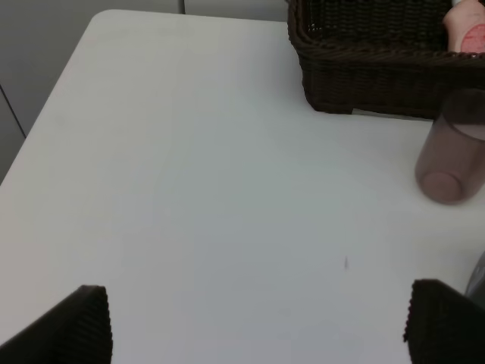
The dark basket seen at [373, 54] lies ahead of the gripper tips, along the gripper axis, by 0.359 m.
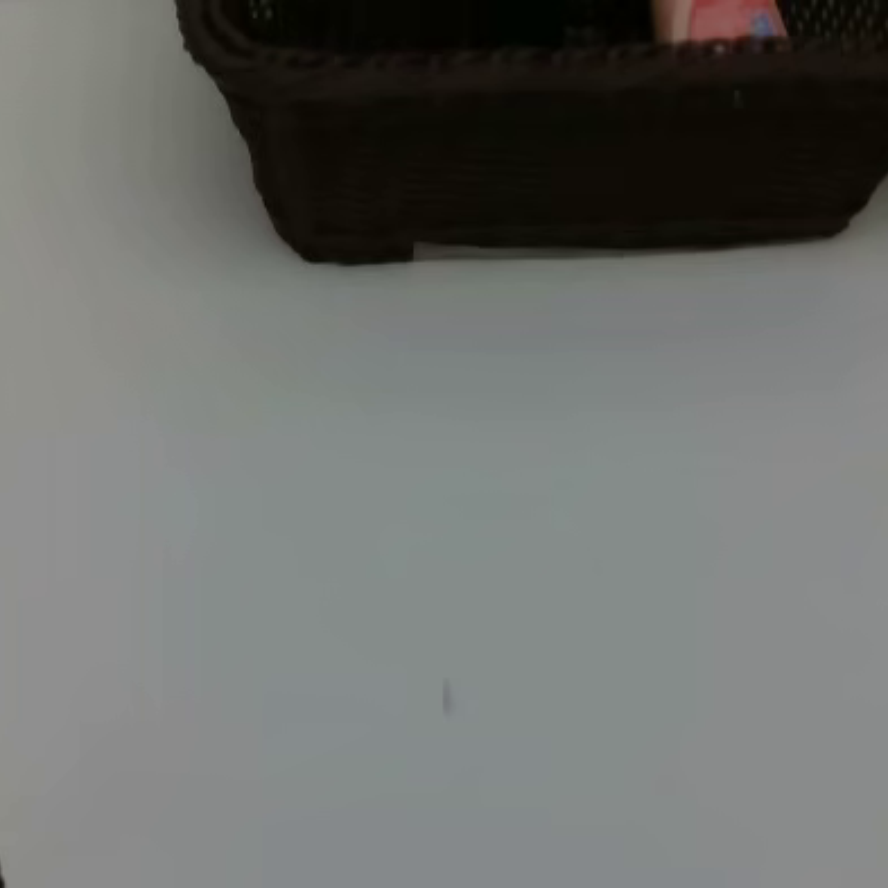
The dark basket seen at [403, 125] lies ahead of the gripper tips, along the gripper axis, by 0.390 m.
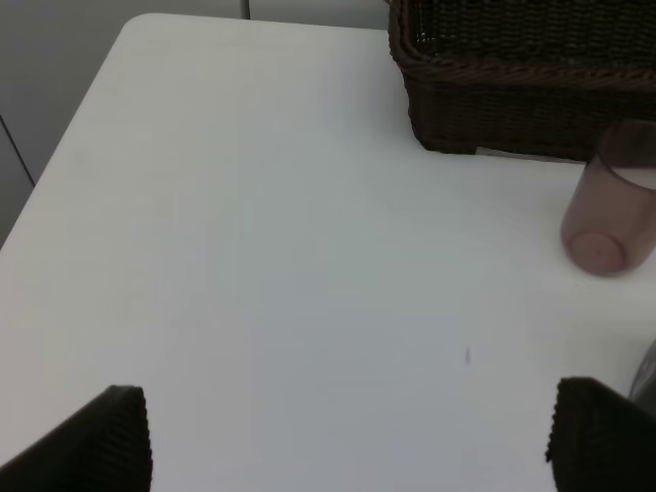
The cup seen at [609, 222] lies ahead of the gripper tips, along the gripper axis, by 0.287 m.
